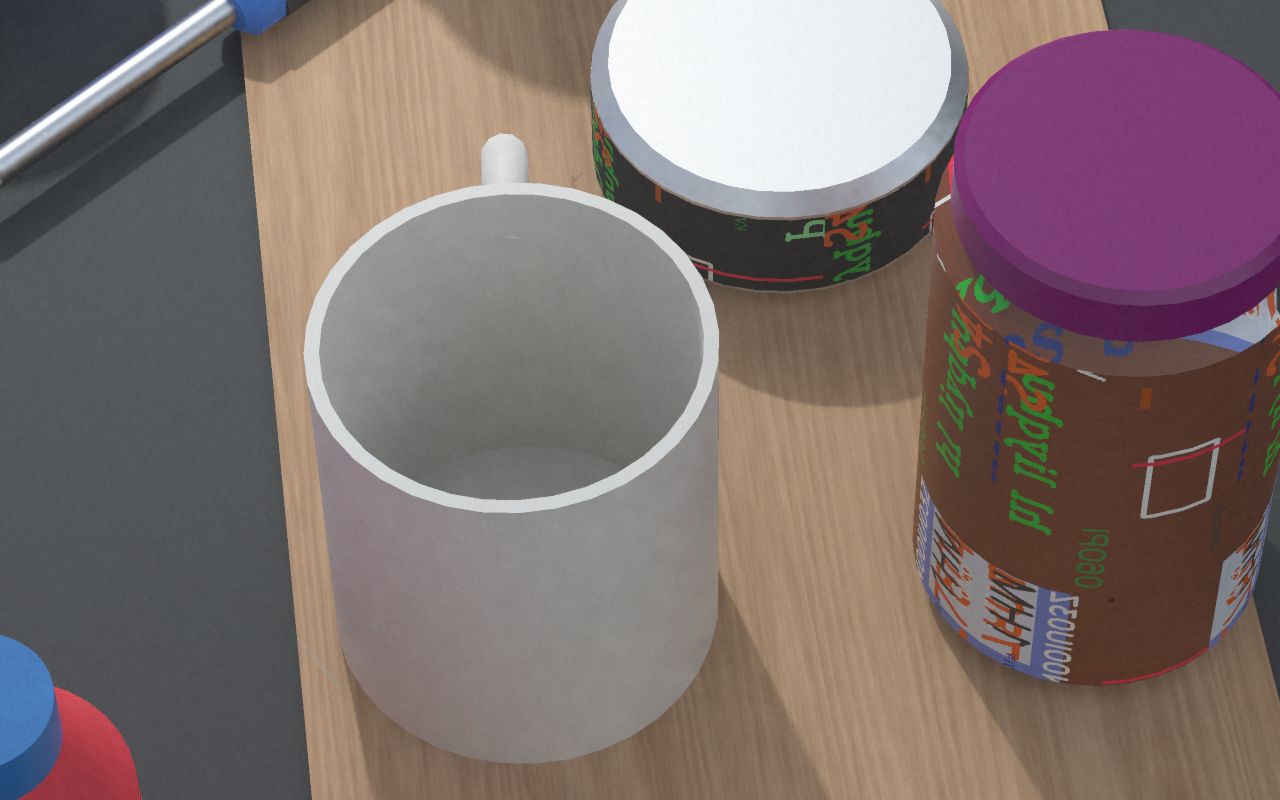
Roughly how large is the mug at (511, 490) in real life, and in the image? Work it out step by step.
Actual size ~ 13.0 cm
Opposite edges: (511, 135), (511, 762)
Size in the image = 762 - 135 = 627 px
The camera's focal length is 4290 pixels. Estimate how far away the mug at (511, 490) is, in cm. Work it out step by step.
Distance from the camera = focal length * actual size / size in the image = 4290 * 13.0 / 627 = 88.9 cm
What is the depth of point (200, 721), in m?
0.904
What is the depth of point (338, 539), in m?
0.865
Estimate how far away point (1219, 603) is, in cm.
88.8
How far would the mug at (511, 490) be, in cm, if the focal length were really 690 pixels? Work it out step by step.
Distance from the camera = focal length * actual size / size in the image = 690 * 13.0 / 627 = 14.3 cm
